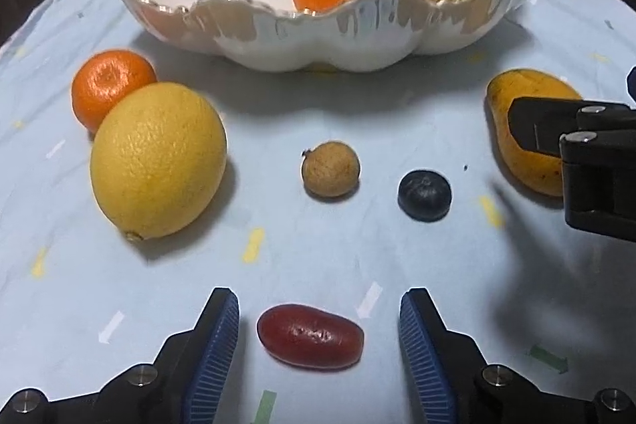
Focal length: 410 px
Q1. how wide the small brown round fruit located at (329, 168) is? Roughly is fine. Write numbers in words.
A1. two centimetres

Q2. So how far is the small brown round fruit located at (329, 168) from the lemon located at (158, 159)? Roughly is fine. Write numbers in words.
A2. six centimetres

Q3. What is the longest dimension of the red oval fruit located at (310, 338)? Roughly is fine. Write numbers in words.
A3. three centimetres

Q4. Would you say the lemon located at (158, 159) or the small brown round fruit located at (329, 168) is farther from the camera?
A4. the small brown round fruit

